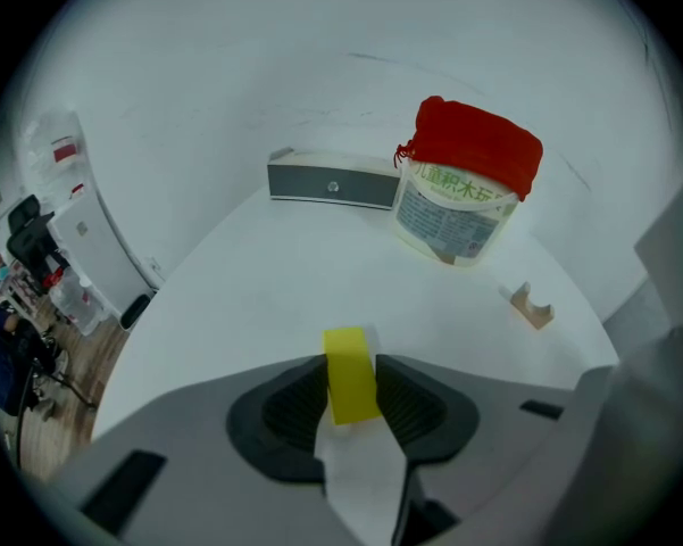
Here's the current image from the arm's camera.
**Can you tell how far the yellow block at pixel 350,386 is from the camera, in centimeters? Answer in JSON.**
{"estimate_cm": 9.9}

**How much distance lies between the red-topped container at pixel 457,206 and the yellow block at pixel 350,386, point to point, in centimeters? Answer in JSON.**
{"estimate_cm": 20.8}

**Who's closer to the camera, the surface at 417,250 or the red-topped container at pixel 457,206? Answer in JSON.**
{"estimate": "red-topped container at pixel 457,206"}

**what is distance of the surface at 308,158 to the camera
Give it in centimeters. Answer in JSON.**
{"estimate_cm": 29.3}

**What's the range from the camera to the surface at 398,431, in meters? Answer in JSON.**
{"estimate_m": 0.067}

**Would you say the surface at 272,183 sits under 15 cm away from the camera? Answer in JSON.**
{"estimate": false}

